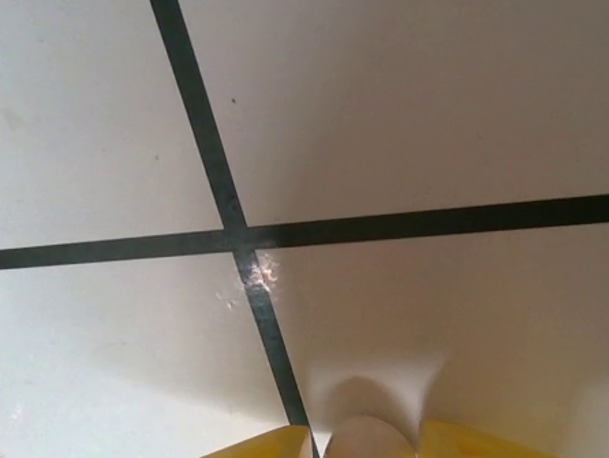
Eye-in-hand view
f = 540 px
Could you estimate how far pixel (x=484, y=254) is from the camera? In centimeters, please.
about 7.3 cm
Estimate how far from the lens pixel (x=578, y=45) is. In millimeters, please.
about 59 mm
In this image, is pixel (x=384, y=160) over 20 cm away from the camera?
no
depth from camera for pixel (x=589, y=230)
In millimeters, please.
about 67 mm
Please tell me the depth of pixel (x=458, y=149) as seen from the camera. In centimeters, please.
about 6.8 cm
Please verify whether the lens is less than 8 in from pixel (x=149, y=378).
yes
